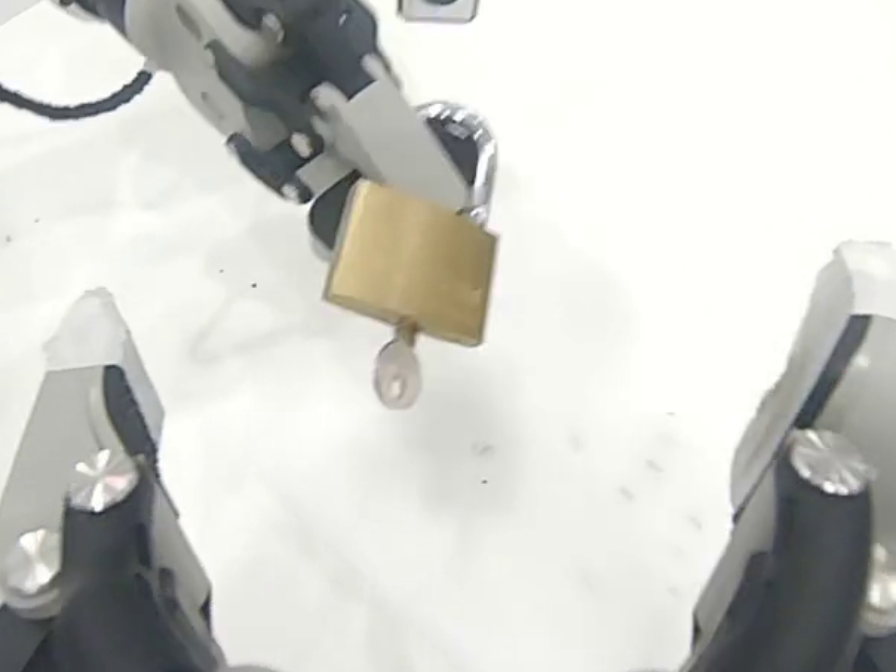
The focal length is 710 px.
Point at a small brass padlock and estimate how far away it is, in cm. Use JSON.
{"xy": [413, 263], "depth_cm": 19.0}
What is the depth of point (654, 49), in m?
0.435
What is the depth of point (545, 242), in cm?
37.7
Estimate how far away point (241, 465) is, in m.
0.343
